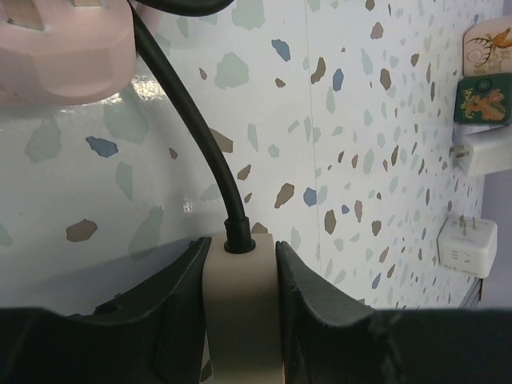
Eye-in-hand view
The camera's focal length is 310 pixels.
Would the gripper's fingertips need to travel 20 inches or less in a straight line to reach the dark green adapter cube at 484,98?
yep
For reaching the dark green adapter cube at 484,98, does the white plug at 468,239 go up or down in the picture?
up
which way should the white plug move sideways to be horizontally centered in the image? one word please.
left
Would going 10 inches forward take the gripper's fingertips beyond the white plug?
yep
